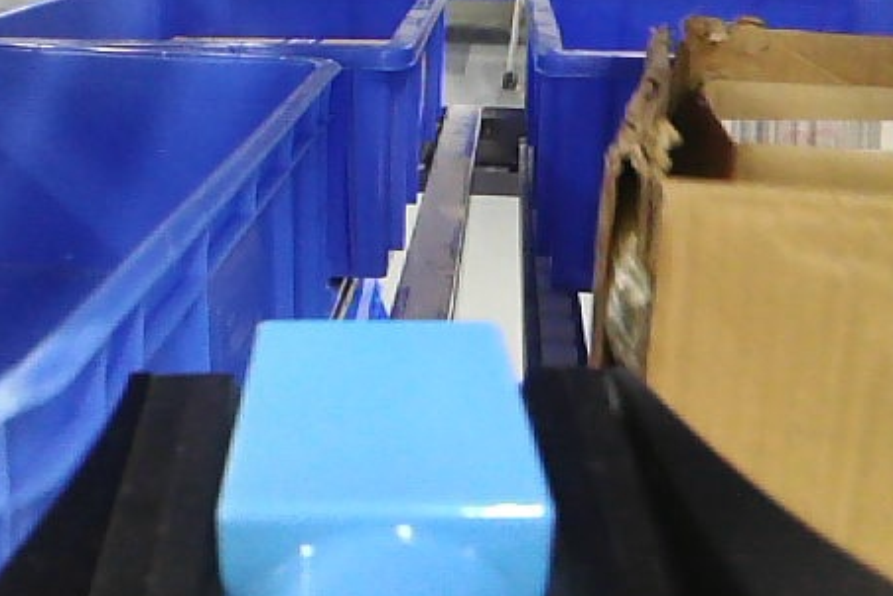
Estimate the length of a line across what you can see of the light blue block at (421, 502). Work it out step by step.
Real size ≈ 2.9 cm
Opposite edges: (219, 502), (550, 502)
Apparent size = 550 - 219 = 331 px
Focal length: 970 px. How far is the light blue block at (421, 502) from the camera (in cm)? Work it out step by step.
Distance = focal length × real size / apparent size = 970 × 2.9 / 331 = 8.5 cm
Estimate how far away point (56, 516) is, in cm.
8.4
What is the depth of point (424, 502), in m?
0.084
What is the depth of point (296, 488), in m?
0.085
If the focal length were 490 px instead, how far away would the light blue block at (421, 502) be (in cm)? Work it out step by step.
Distance = focal length × real size / apparent size = 490 × 2.9 / 331 = 4.3 cm
